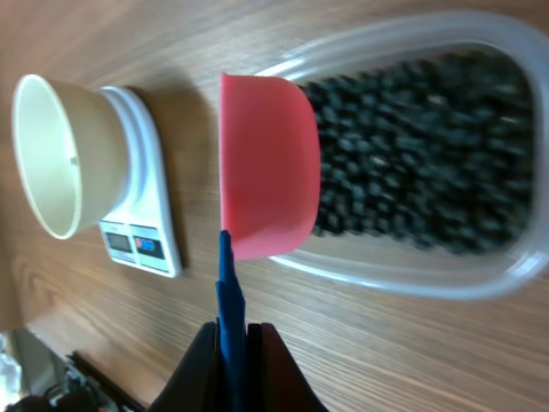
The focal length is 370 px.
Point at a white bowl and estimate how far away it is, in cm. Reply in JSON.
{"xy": [88, 131], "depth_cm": 33.6}
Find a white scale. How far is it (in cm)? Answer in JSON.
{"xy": [136, 228], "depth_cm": 43.9}
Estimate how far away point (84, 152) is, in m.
0.33
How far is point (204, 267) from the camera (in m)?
0.40
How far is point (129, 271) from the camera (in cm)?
52.5
